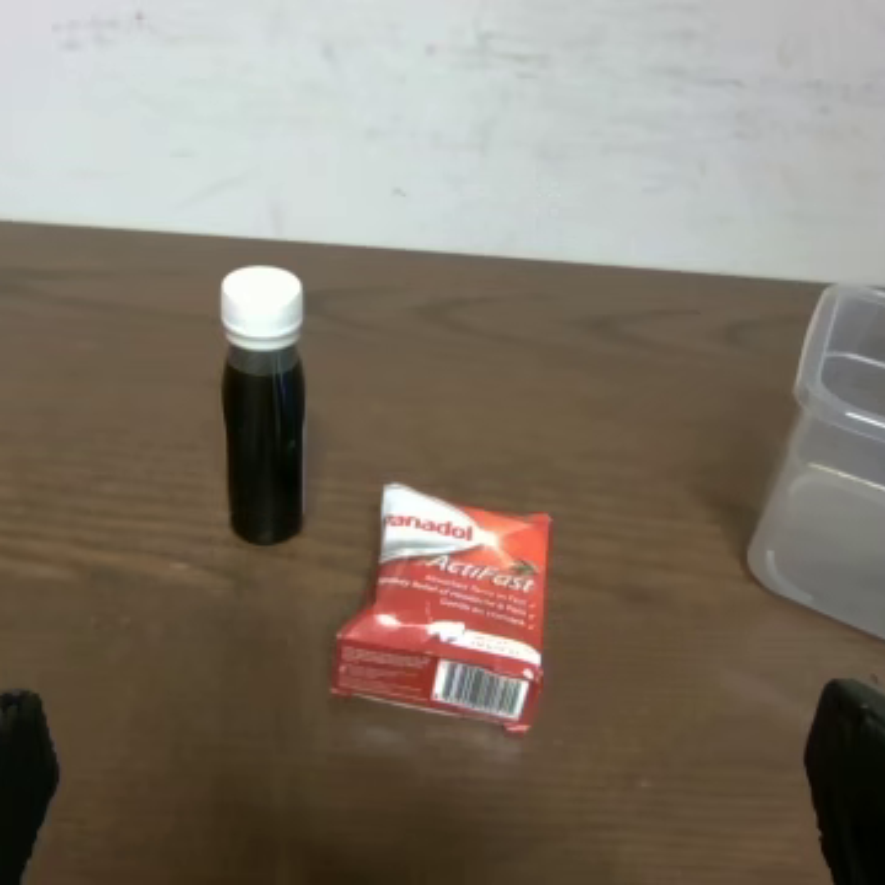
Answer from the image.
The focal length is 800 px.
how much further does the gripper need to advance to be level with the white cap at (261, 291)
21.3 cm
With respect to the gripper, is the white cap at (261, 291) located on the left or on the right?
left
